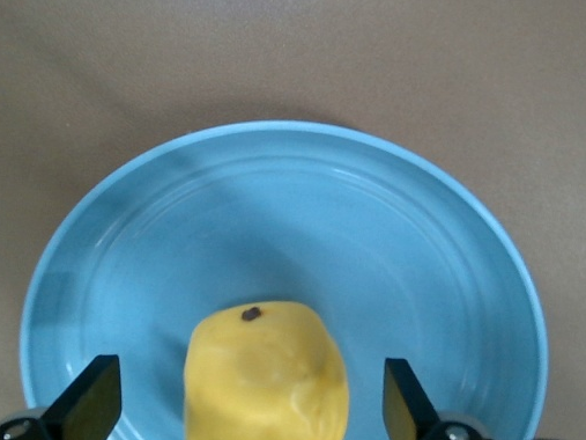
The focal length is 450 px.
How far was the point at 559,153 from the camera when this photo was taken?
6.73 inches

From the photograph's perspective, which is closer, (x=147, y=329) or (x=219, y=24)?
(x=219, y=24)

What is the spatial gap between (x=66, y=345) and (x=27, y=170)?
7.1cm

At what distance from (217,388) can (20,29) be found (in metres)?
0.147

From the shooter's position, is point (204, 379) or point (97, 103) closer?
point (204, 379)

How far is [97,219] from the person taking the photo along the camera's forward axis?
160 mm

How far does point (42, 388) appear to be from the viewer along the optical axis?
17.6 cm

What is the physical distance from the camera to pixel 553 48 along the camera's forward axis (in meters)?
0.161

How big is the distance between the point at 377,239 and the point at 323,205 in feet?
0.081

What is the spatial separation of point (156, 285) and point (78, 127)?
0.224ft

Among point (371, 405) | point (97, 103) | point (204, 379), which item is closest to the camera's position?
point (204, 379)

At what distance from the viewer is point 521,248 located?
0.592 feet

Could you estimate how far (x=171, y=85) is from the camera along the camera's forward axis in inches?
6.51

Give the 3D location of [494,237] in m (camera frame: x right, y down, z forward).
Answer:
(0.071, 0.006, 0.159)

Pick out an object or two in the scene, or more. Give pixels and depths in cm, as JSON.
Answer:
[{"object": "flat blue plate", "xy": [283, 204], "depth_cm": 16.8}, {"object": "yellow potato", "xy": [266, 387], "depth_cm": 14.0}]

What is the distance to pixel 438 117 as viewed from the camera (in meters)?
0.168

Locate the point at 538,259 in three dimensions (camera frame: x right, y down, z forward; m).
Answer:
(0.099, 0.016, 0.182)

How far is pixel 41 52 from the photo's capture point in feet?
0.533
